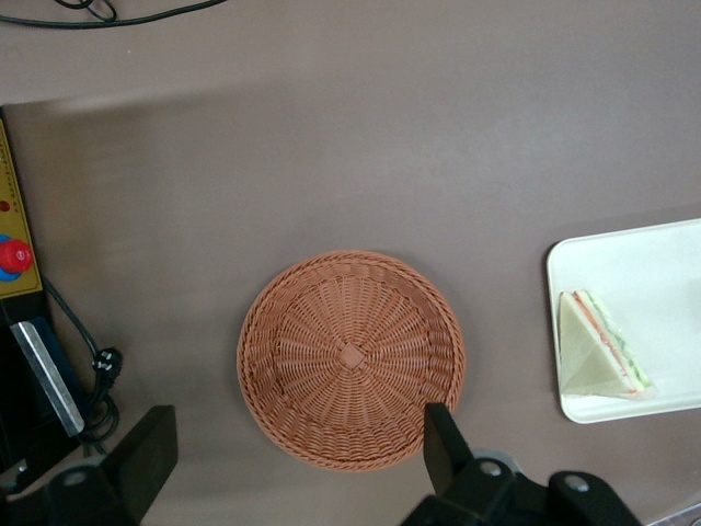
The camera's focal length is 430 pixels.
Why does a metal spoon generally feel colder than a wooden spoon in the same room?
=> Metal conducts heat away from the hand more quickly than wood does.
From the camera, how far is the point at (340,88)? [m] Leave out the unit.
=> 0.562
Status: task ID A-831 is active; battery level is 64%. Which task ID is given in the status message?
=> Task ID A-831
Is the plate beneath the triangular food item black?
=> No, the plate is white.
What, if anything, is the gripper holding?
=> The gripper is not holding anything, as its jaws are open and empty.
Find the distance between the round reddish-brown wicker basket located at (351,356) and the camera. [m] Leave out the unit.
=> 0.588
What is the Euclidean distance between the point at (243,75) and the cream tray located at (646,250)? [m] Leave out the unit.
=> 0.596
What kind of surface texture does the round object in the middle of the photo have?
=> It has a woven texture, with strands radiating outward from the centre.
distance camera the point at (290,502)
[m] Leave out the unit.
=> 0.626
